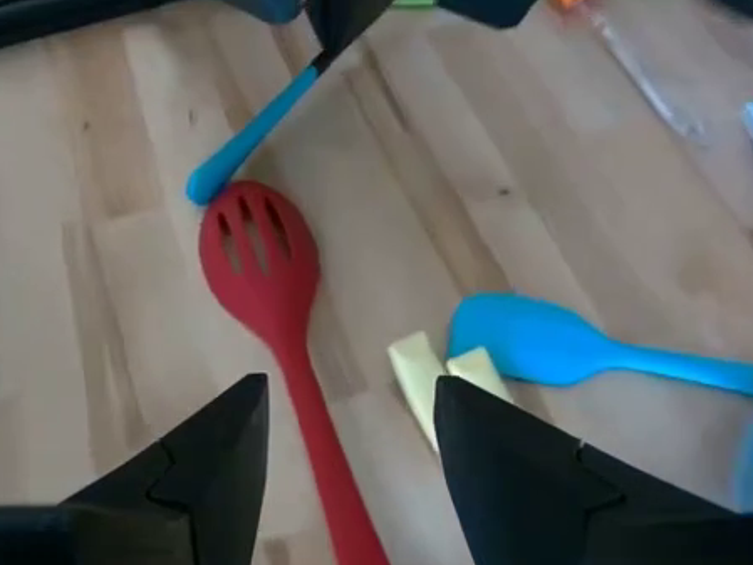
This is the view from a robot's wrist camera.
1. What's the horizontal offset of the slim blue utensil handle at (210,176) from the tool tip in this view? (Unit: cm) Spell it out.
left six centimetres
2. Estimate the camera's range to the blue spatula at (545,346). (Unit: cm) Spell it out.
twenty-four centimetres
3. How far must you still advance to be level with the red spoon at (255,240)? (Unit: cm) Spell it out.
sixteen centimetres
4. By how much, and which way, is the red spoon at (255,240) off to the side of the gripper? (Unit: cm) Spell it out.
left three centimetres
